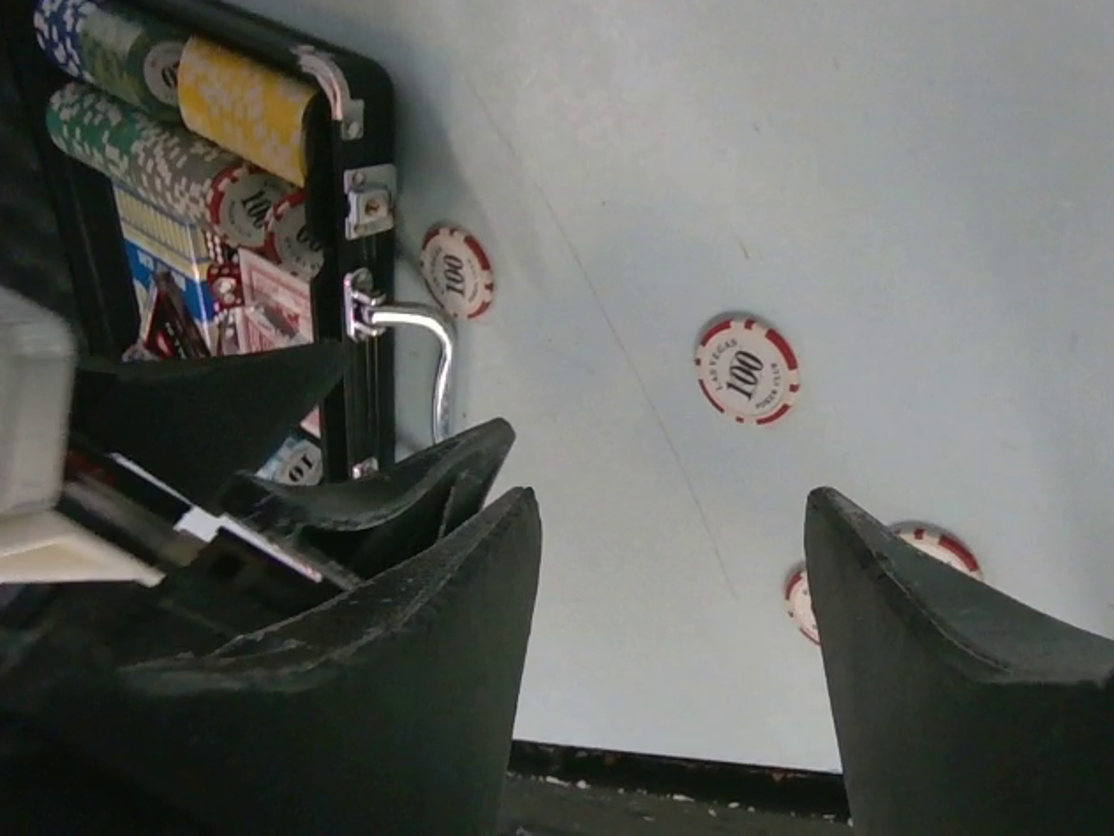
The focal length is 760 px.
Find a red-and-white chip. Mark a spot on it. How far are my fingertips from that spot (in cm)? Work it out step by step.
Where the fingertips would meet: at (668, 505), depth: about 14.9 cm
Red-and-white chip: at (746, 358), depth: about 27.0 cm
Ahead = object depth - fingertip depth = 27.0 - 14.9 = 12.1 cm
Right of the fingertips: about 2.7 cm
Down from the fingertips: about -3.7 cm
Straight-line distance = sqrt(ahead^2 + right^2 + down^2) = sqrt(12.1^2 + 2.7^2 + (-3.7)^2) = 12.9 cm
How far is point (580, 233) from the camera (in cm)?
28.7
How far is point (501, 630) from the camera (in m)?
0.116
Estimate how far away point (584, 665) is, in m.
0.403
